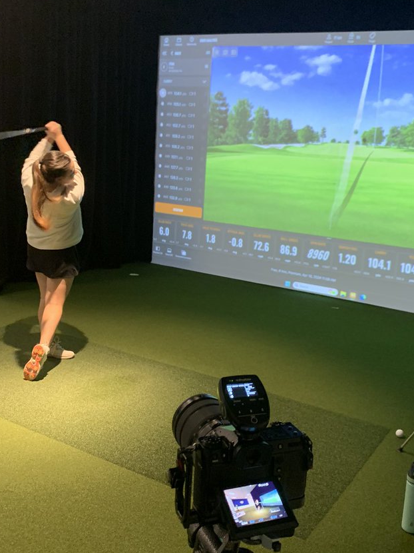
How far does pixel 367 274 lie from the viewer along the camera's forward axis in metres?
5.05

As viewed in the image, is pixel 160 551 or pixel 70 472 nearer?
pixel 160 551

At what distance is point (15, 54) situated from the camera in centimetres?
499

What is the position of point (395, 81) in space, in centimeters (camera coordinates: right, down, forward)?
(146, -151, 475)

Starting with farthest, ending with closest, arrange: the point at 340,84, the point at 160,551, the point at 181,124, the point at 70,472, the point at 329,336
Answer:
1. the point at 181,124
2. the point at 340,84
3. the point at 329,336
4. the point at 70,472
5. the point at 160,551

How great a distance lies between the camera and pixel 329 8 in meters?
4.97

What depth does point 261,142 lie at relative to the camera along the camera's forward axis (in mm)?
5525

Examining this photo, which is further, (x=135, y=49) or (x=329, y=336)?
(x=135, y=49)

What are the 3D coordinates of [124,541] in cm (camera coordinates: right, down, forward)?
(-28, 88, 202)

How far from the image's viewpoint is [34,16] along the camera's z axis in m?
5.09

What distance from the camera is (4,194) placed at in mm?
5020

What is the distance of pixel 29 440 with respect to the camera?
8.78 ft

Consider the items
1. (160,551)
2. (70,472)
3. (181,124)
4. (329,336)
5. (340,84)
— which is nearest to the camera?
(160,551)

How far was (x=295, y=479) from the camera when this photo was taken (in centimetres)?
109

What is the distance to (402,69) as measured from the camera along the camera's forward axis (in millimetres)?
4705

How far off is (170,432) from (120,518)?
0.67 m

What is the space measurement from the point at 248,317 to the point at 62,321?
137 cm

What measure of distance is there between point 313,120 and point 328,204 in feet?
2.40

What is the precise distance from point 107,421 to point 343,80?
137 inches

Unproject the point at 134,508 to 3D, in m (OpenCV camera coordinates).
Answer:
(-0.26, 0.84, 2.20)

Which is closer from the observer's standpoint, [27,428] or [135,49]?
[27,428]

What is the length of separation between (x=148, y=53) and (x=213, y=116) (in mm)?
994

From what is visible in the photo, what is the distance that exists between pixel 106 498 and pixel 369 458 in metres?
1.15
